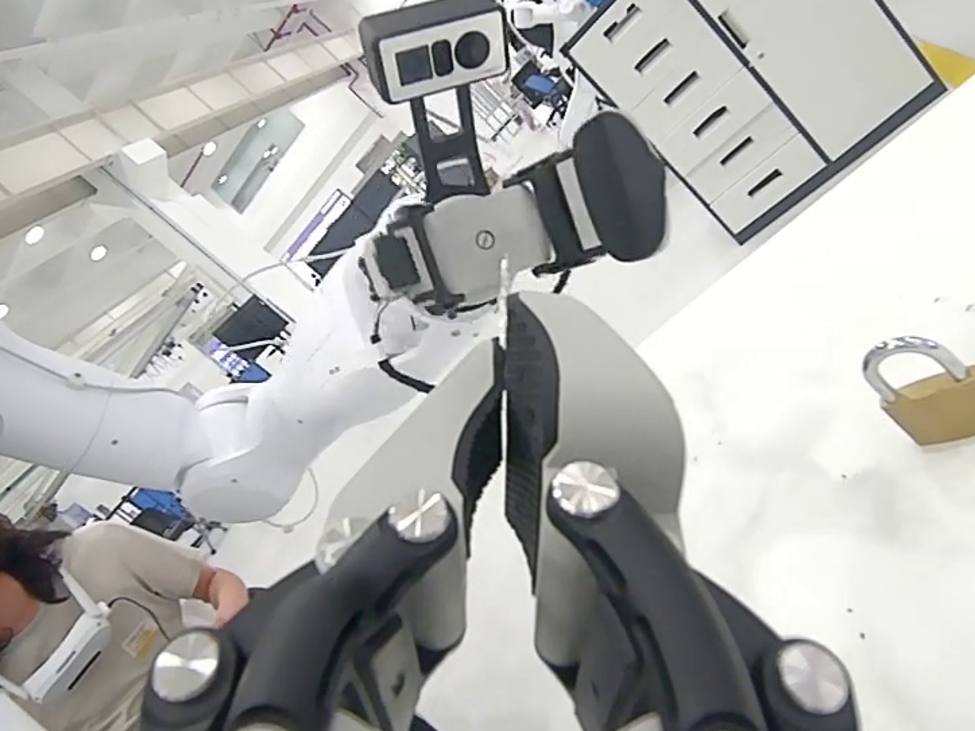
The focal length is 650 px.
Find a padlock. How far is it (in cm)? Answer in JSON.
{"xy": [936, 394], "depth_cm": 27.9}
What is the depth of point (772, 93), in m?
1.840
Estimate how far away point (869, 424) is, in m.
0.335
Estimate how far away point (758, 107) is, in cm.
187.0
